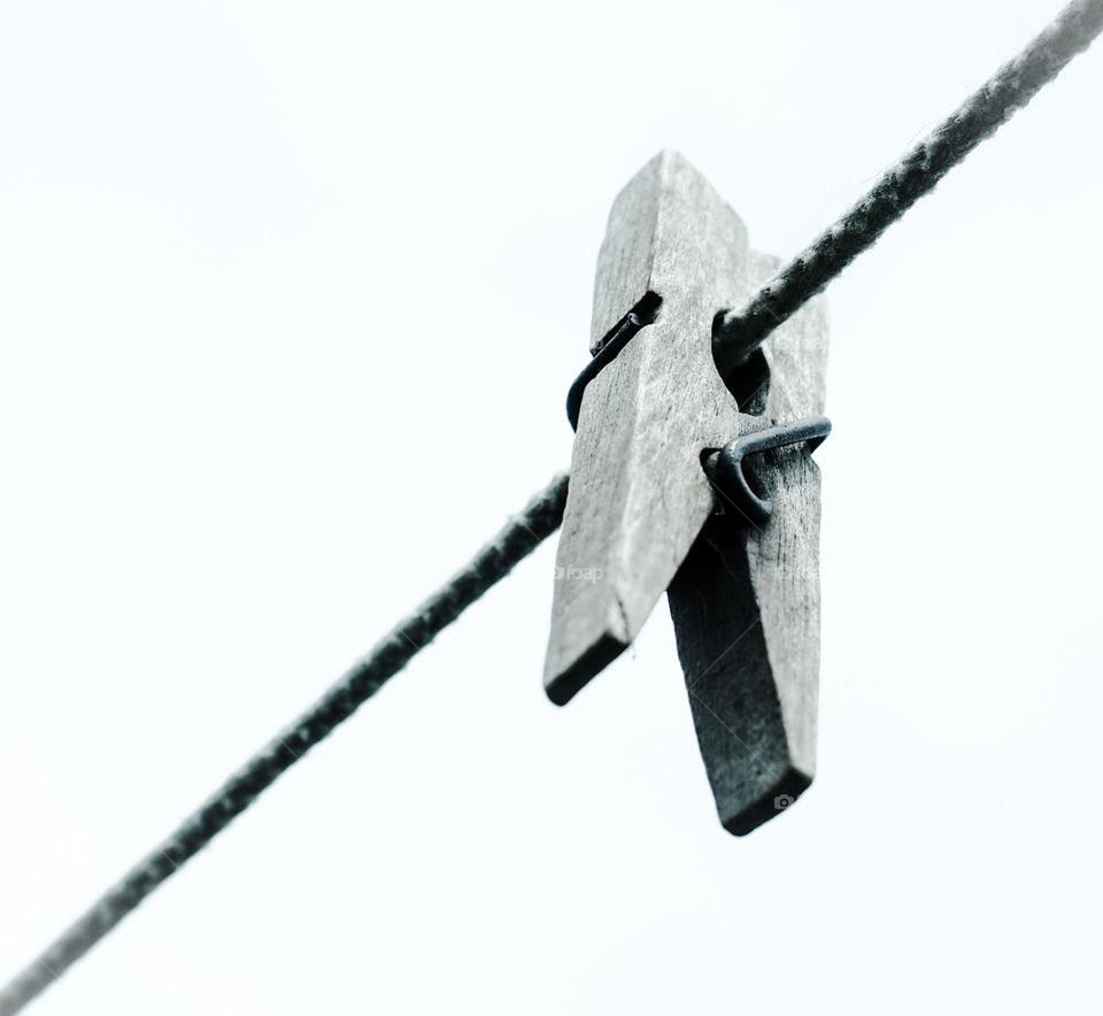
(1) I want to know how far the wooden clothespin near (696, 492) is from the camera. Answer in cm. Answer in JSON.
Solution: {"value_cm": 20.5}
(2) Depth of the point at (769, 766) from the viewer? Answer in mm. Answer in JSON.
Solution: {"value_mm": 197}
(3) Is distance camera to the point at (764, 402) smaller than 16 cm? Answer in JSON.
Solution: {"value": false}
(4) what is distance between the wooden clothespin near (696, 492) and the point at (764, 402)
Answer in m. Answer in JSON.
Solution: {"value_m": 0.028}
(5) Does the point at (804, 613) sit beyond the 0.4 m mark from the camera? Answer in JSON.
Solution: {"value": false}
